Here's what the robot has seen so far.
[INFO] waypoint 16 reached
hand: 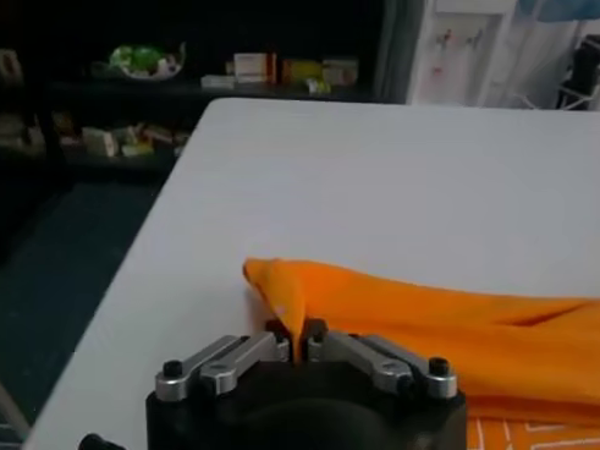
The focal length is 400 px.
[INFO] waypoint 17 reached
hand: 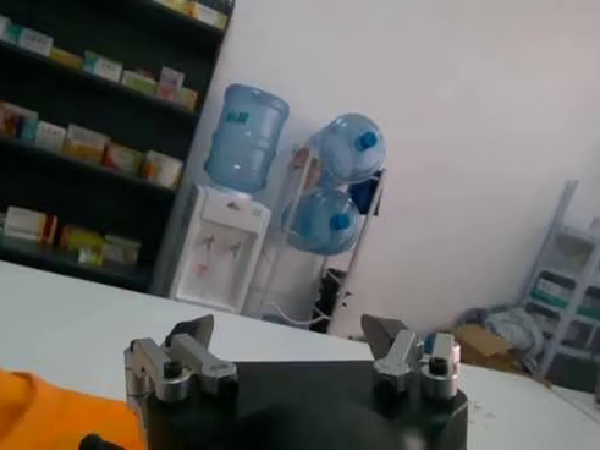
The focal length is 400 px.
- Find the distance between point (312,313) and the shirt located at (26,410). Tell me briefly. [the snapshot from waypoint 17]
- Looks like 189.0 cm.
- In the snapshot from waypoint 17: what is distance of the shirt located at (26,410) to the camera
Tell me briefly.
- 25.4 cm.
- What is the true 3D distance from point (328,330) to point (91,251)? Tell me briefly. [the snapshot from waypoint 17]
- About 106.7 cm.
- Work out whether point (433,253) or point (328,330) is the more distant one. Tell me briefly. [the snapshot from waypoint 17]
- Point (433,253) is more distant.
